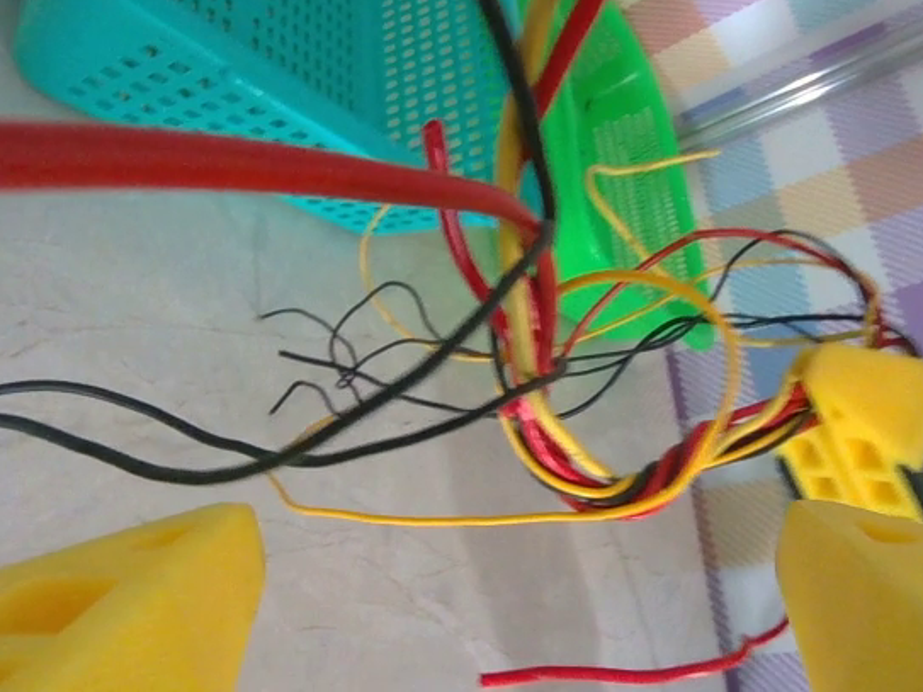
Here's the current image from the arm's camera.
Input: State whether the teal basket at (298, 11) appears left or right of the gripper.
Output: left
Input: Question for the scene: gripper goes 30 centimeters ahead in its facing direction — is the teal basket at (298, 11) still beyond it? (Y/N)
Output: Y
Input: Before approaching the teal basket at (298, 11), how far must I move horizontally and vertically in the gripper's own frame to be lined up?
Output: 13.3 centimeters left; 4.5 centimeters up
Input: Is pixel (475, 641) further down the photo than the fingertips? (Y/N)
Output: Y
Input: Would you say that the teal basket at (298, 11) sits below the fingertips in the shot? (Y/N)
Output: N
